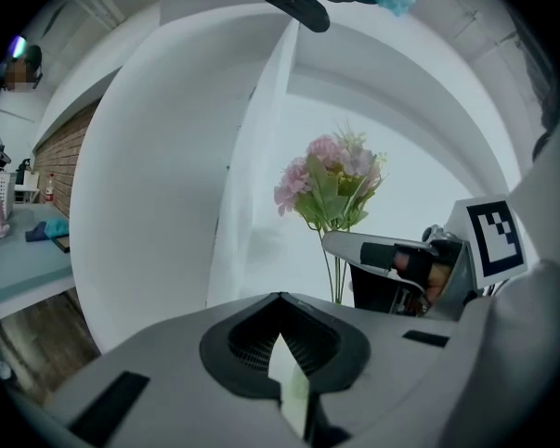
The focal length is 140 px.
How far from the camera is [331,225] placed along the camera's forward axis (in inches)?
5.58

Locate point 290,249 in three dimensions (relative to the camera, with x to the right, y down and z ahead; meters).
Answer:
(0.023, 0.055, 0.304)

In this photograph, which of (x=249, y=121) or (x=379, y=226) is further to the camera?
(x=379, y=226)

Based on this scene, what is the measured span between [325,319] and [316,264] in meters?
0.254

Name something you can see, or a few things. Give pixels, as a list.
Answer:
- flowers (334, 182)

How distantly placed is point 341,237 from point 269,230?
0.190 metres

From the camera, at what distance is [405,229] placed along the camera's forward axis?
31.4 centimetres

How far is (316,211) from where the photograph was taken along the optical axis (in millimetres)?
137

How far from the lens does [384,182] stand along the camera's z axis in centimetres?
30.6

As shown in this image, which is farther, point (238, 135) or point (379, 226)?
point (379, 226)

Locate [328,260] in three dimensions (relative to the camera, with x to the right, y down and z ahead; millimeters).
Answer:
(110, 82, 304)

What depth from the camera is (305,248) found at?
12.03 inches

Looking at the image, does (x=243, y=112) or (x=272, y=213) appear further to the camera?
(x=272, y=213)

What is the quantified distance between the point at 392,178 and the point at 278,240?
1.111 ft

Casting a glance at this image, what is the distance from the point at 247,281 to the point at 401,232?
0.420m

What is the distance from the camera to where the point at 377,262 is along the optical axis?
4.03 inches

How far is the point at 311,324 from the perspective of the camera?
0.223ft

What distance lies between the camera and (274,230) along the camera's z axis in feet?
0.990
